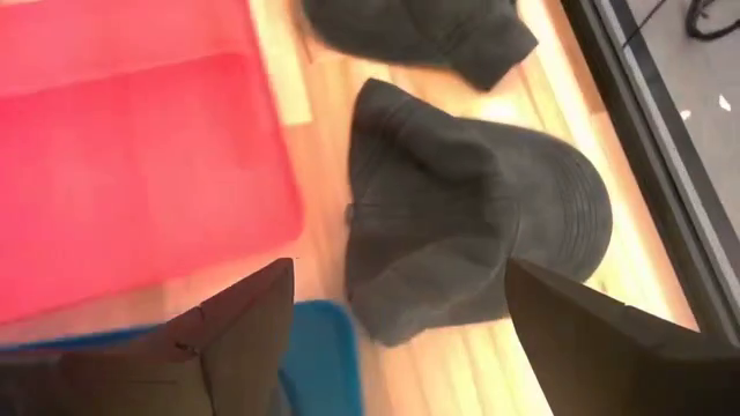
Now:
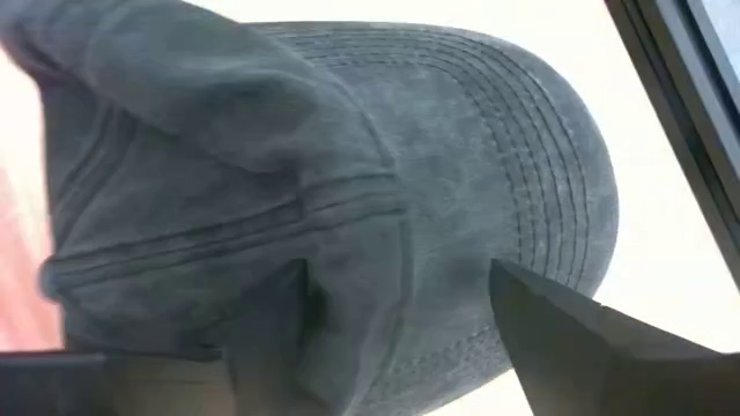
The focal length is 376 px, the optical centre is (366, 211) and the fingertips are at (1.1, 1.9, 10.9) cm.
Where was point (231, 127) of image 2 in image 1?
[450, 160]
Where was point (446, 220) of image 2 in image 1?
[534, 210]
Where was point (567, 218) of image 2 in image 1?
[587, 221]
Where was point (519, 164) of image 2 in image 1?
[567, 194]
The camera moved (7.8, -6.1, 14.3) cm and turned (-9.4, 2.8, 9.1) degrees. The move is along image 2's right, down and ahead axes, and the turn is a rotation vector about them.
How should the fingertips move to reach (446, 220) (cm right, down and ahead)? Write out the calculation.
In image 1: (534, 210)
Lens distortion: small
With the camera's turn undone = (534, 210) rotated by (9.4, -2.8, -9.1) degrees = (508, 123)
Parallax in y = 123 − 220 = -97 px
Pixels from centre = 123 − 211 = -88 px
Depth = (focal length × move down − pixels from centre × move ahead) ÷ parallax = (376 × (-6.1) − (-88) × 14.3) ÷ (-97) = (-2293.6 − (-1258.4)) ÷ (-97) = -1035.2 ÷ (-97) = 10.7 cm
Right of the camera = (x − centre x) × depth ÷ focal length = (446 − 366) × 10.7 ÷ 376 = 2.3 cm
Down from the camera = (y − centre y) × depth ÷ focal length = (220 − 211) × 10.7 ÷ 376 = 0.3 cm
From the fingertips = (right, down, depth) − fingertips = (2.3, 0.3, 10.7) − (1.1, 1.9, 10.9) = (1.2, -1.6, -0.2) cm
Would the fingertips close on that exact spot? maybe
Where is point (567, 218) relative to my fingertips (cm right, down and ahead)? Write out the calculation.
In image 1: (587, 221)
Lens distortion: small
With the camera's turn undone = (587, 221) rotated by (9.4, -2.8, -9.1) degrees = (560, 126)
Parallax in y = 126 − 218 = -92 px
Pixels from centre = 126 − 211 = -85 px
Depth = (focal length × move down − pixels from centre × move ahead) ÷ parallax = (376 × (-6.1) − (-85) × 14.3) ÷ (-92) = (-2293.6 − (-1215.5)) ÷ (-92) = -1078.1 ÷ (-92) = 11.7 cm
Right of the camera = (x − centre x) × depth ÷ focal length = (567 − 366) × 11.7 ÷ 376 = 6.3 cm
Down from the camera = (y − centre y) × depth ÷ focal length = (218 − 211) × 11.7 ÷ 376 = 0.2 cm
From the fingertips = (right, down, depth) − fingertips = (6.3, 0.2, 11.7) − (1.1, 1.9, 10.9) = (5.2, -1.7, 0.8) cm
Would the fingertips close on that exact spot? no
